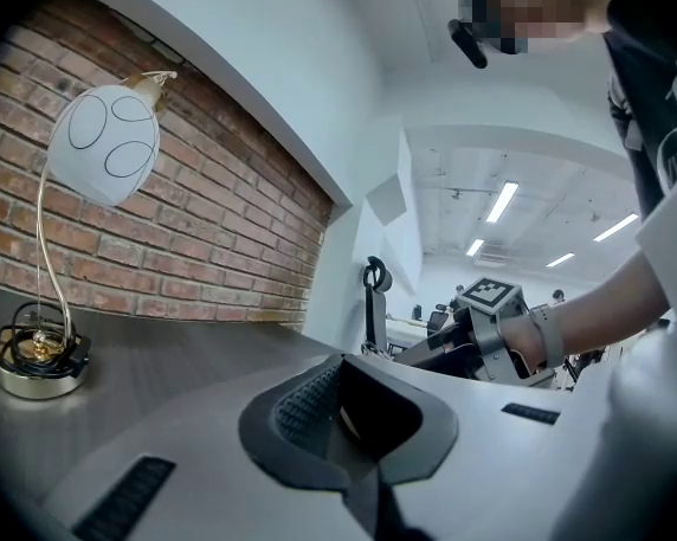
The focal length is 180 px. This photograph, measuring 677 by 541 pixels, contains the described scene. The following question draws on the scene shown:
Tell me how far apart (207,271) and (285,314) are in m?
0.41

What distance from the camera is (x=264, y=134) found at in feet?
1.78

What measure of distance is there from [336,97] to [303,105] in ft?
1.04

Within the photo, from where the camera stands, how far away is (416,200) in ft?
10.70

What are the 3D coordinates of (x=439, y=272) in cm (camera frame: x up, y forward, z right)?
(-8.5, 479.4, 296.2)

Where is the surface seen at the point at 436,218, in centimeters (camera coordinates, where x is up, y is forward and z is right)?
(120.0, 371.2, 226.3)

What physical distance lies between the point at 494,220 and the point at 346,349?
12.912ft

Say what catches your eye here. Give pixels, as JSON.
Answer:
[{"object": "lamp", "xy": [108, 152]}]

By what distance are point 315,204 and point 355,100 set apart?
735 millimetres

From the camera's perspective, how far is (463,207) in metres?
3.06

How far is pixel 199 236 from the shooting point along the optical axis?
43.8 centimetres

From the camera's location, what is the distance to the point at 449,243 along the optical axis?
465.0cm

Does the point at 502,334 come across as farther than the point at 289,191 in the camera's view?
No

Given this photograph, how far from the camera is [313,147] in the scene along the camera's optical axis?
1.958 ft

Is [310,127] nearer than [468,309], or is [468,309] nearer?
[468,309]

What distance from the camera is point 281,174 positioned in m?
0.66

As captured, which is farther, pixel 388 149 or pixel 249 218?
pixel 388 149

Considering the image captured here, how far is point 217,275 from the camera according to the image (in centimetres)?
50.3
